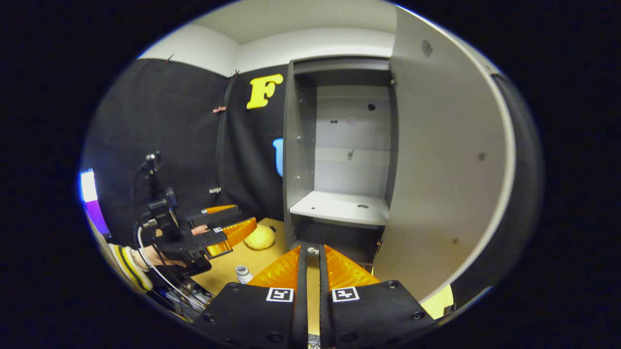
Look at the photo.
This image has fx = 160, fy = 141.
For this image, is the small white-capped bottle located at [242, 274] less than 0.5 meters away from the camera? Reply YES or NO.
YES
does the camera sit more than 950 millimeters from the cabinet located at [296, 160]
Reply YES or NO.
NO
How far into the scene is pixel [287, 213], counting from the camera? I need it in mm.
458 millimeters
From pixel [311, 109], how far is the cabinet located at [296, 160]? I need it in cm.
24.3 centimeters
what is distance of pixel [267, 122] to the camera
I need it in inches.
34.6 inches
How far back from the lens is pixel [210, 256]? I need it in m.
0.174 meters
